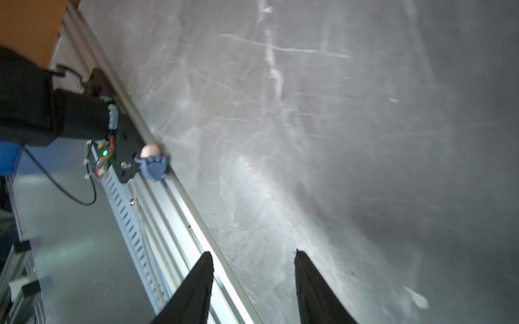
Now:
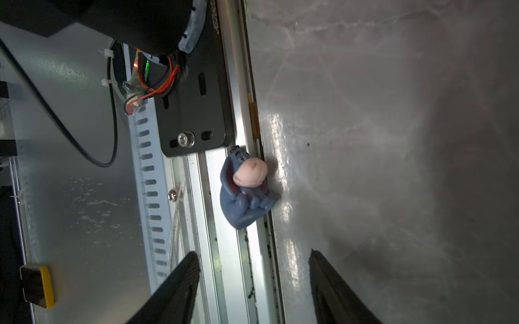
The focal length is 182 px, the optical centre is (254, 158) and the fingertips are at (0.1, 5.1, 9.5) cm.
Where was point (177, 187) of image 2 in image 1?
[133, 197]
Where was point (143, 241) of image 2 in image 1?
[126, 244]
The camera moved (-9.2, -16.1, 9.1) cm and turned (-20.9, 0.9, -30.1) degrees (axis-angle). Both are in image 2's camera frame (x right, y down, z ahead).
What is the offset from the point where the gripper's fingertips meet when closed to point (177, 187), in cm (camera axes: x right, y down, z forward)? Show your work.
Same point in image 1: (133, 197)
Lens distortion: small
Without the rotation = (133, 197) rotated by (20.9, -0.9, 30.1) degrees = (137, 61)
Parallax in y = 61 − 187 = -126 px
Pixels from centre = 61 − 158 = -97 px
Depth = (focal length × move down − pixels from centre × move ahead) / parallax = (182 × (-16.1) − (-97) × 9.1) / (-126) = (-2930.2 − (-882.7)) / (-126) = -2047.5 / (-126) = 16.2 cm
Right of the camera = (x − centre x) × depth / focal length = (177 − 254) × 16.2 / 182 = -6.9 cm
Down from the camera = (y − centre y) × depth / focal length = (187 − 158) × 16.2 / 182 = 2.6 cm
From the fingertips = (right, down, depth) − fingertips = (-6.9, 2.6, 16.2) − (0.1, 5.1, 9.5) = (-7.0, -2.5, 6.7) cm
Between the fingers? no
